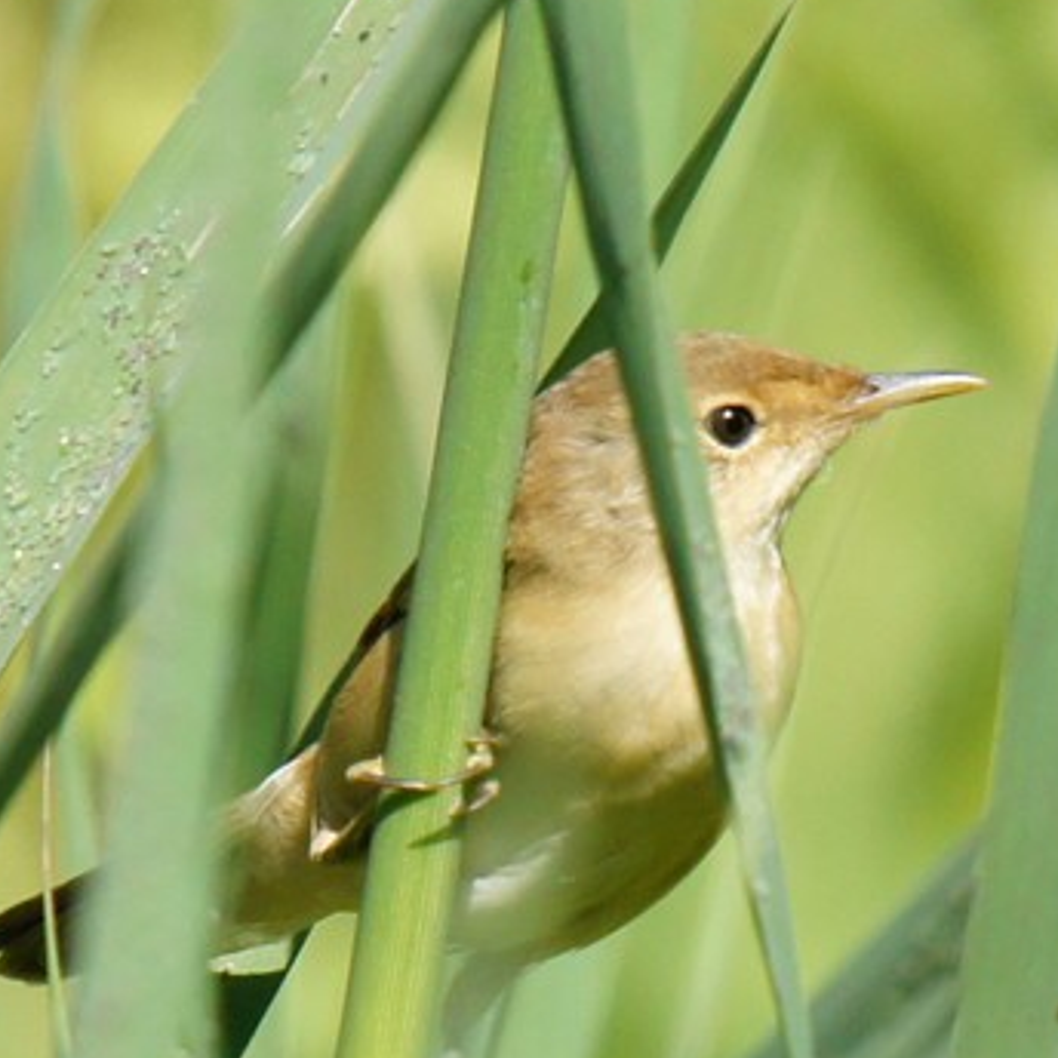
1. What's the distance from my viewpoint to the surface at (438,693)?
About 12.2 in.
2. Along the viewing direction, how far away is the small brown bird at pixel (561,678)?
About 15.6 in.
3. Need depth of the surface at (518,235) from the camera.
About 11.5 in.
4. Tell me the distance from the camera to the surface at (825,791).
About 19.1 in.
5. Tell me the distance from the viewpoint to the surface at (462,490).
About 11.8 in.
